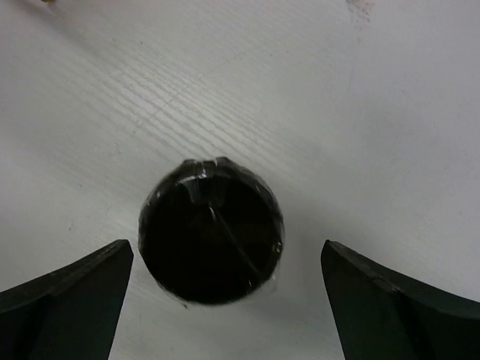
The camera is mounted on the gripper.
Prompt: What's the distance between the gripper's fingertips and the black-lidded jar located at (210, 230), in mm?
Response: About 62 millimetres

